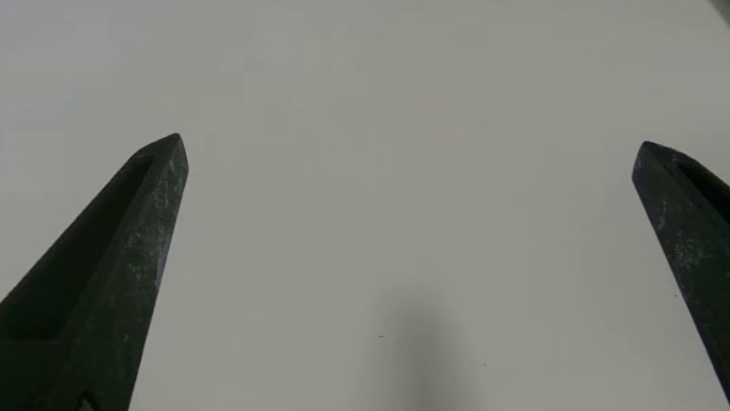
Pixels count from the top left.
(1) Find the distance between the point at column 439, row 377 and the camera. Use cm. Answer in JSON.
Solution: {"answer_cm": 18.5}
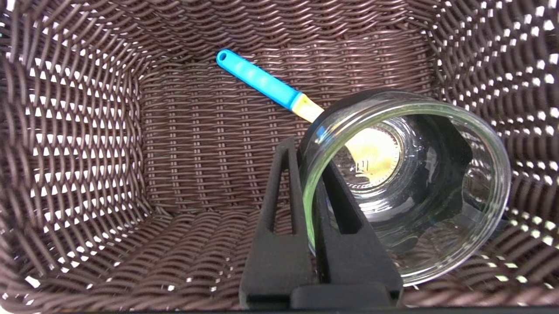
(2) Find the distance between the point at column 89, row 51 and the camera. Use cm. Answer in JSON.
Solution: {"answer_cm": 19.4}
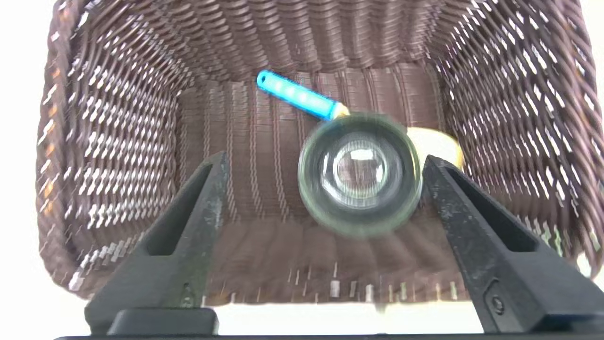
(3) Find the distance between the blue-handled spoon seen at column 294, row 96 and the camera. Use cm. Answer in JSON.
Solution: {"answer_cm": 24.7}
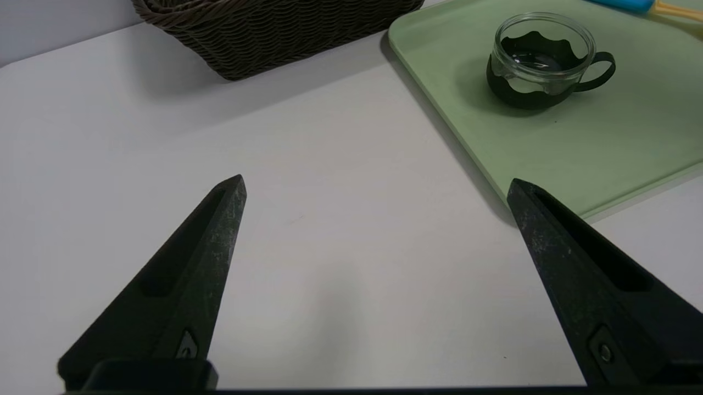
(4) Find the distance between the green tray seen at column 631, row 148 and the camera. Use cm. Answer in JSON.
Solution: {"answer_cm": 27.9}
